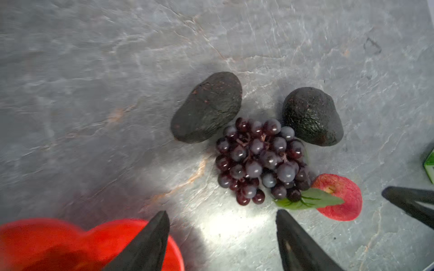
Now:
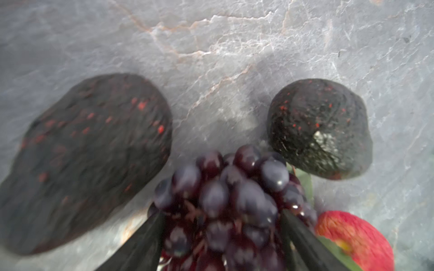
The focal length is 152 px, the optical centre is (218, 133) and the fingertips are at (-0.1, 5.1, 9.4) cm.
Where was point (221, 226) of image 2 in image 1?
[259, 141]
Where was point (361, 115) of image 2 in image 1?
[330, 103]
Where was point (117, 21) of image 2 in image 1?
[212, 54]
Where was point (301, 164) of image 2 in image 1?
[301, 131]
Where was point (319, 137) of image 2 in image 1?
[309, 111]
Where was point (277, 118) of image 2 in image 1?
[288, 105]
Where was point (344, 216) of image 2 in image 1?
[332, 174]
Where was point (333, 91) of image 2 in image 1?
[315, 91]
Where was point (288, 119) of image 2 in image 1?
[294, 104]
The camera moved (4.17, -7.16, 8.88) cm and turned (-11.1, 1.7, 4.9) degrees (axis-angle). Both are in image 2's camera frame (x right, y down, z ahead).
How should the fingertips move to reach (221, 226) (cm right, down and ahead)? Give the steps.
In image 1: (259, 141)
Lens distortion: small
Without the rotation = (259, 141) rotated by (11.1, -1.7, -4.9) degrees = (254, 108)
Parallax in y = 108 − 226 = -118 px
Pixels from centre = 108 − 133 = -25 px
Depth = (focal length × move down − pixels from centre × move ahead) / parallax = (152 × (-7.16) − (-25) × 8.88) / (-118) = (-1088.32 − (-222)) / (-118) = -866.32 / (-118) = 7.3 cm
Right of the camera ≈ 0.2 cm
Down from the camera ≈ 4.2 cm
Offset = (right, down, depth) − fingertips = (0.2, 4.2, 7.3) − (-0.1, 5.1, 9.4) = (0.3, -0.9, -2.1) cm
Between the fingers? maybe
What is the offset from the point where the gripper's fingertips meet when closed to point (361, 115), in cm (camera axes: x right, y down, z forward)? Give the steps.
In image 1: (330, 103)
Lens distortion: small
Without the rotation = (330, 103) rotated by (11.1, -1.7, -4.9) degrees = (326, 62)
Parallax in y = 62 − 115 = -53 px
Pixels from centre = 62 − 133 = -71 px
Depth = (focal length × move down − pixels from centre × move ahead) / parallax = (152 × (-7.16) − (-71) × 8.88) / (-53) = (-1088.32 − (-630.48)) / (-53) = -457.84 / (-53) = 8.6 cm
Right of the camera = (x − centre x) × depth / focal length = (361 − 218) × 8.6 / 152 = 8.1 cm
Down from the camera = (y − centre y) × depth / focal length = (115 − 133) × 8.6 / 152 = -1.0 cm
Offset = (right, down, depth) − fingertips = (8.1, -1.0, 8.6) − (-0.1, 5.1, 9.4) = (8.2, -6.1, -0.8) cm
Between the fingers? no
